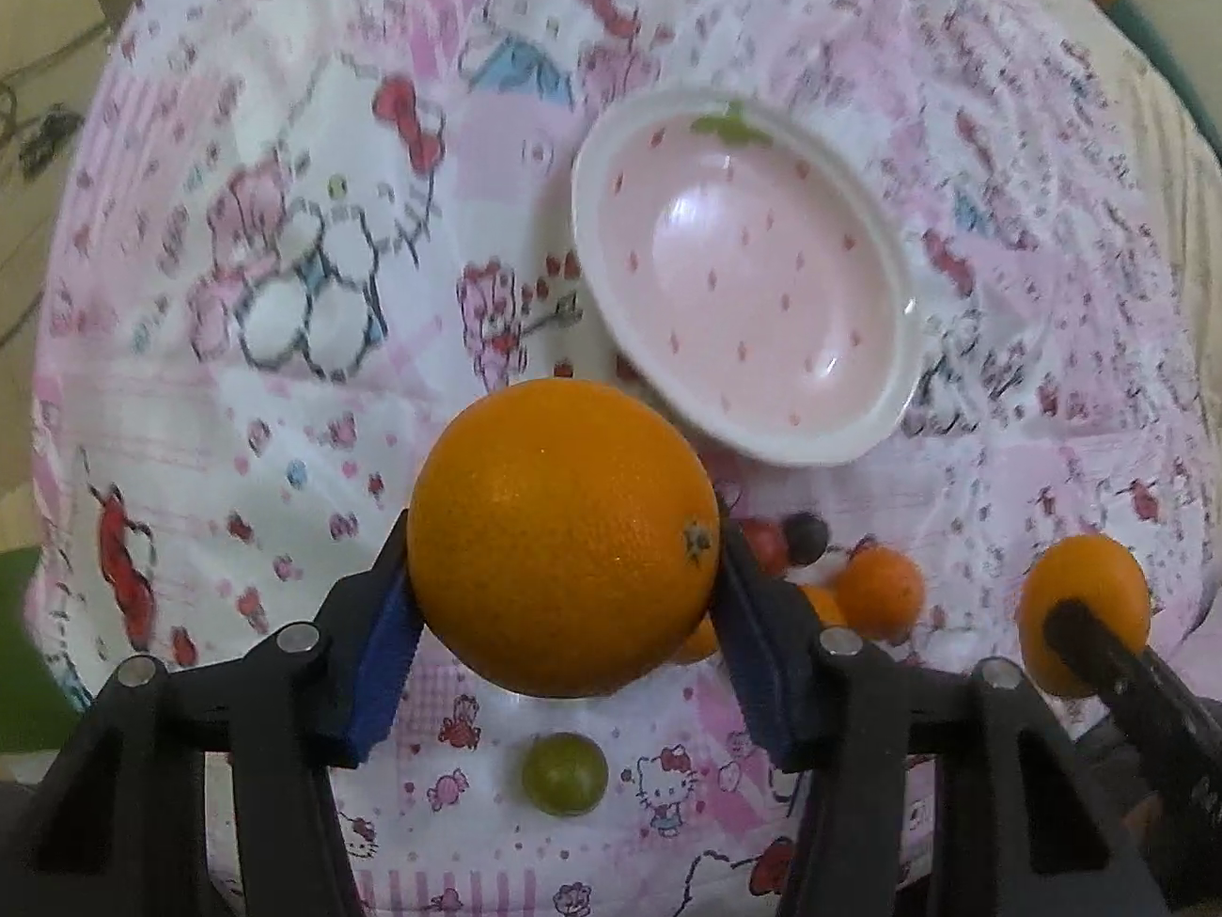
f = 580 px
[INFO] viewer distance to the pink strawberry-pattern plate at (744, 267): 0.275 m
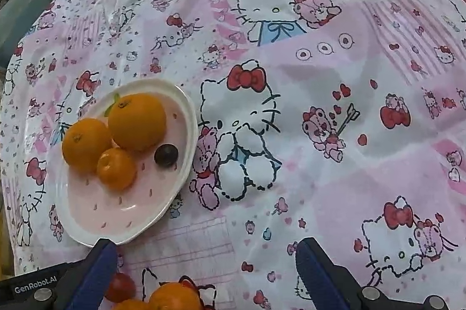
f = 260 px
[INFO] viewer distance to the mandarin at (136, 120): 0.238 m
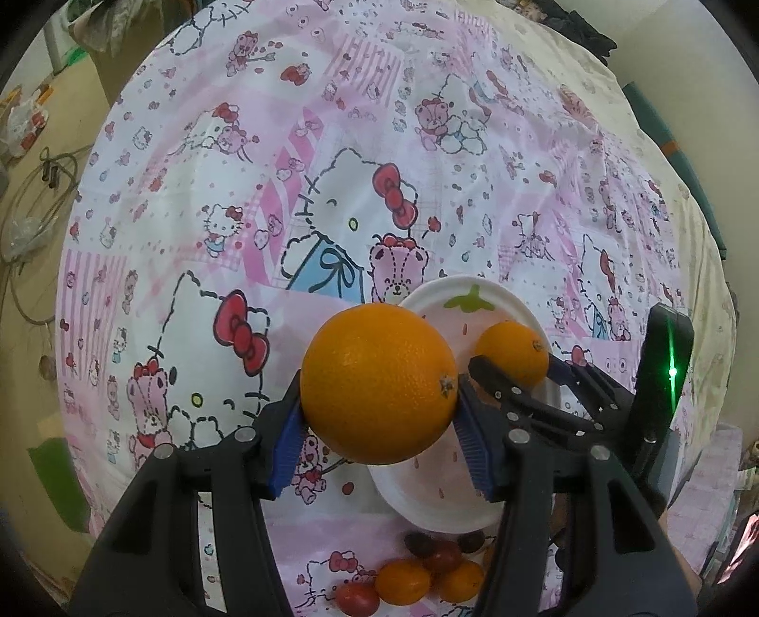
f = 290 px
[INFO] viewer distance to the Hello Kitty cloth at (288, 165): 0.195 m
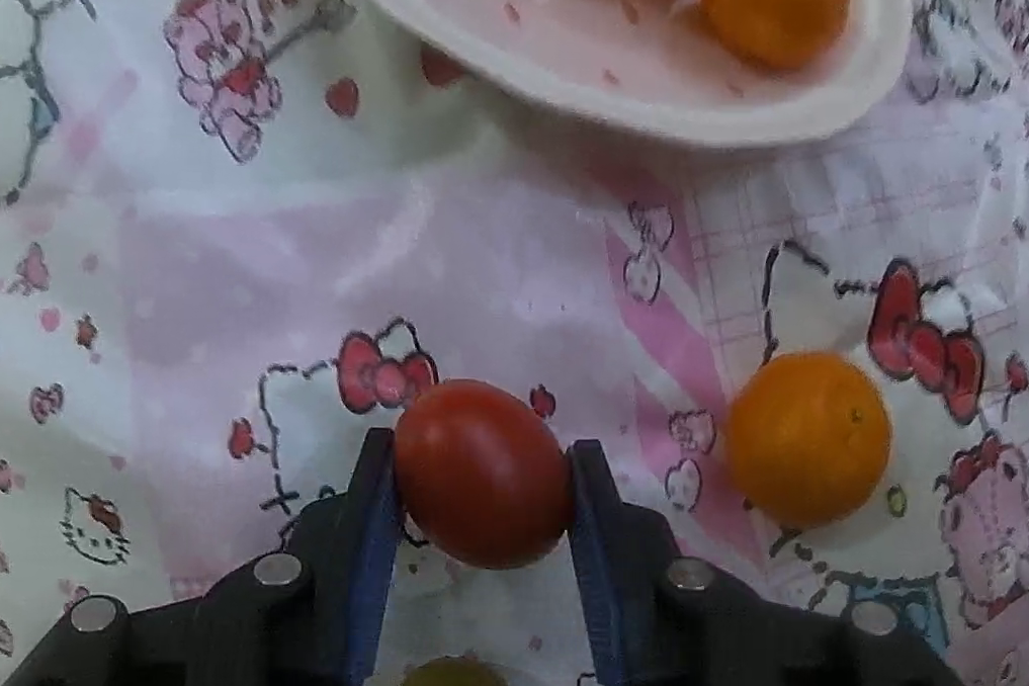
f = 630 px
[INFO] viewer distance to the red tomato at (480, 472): 0.102 m
